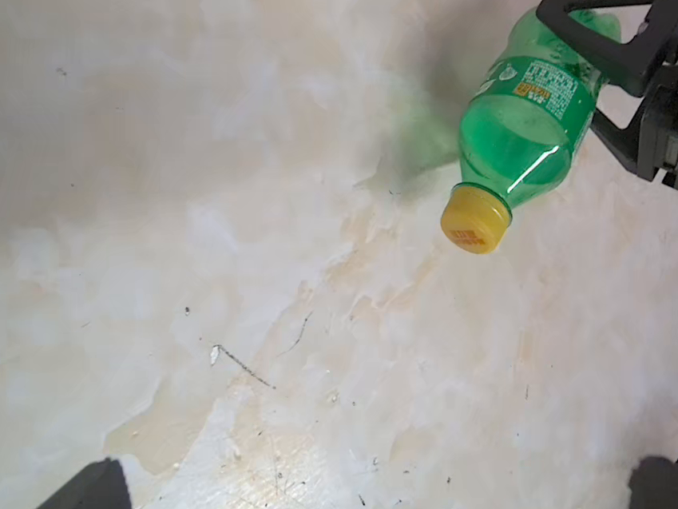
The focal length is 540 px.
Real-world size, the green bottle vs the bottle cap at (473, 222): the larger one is the green bottle.
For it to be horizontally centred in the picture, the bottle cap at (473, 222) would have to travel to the left.
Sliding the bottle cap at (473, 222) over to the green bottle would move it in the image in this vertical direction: up.
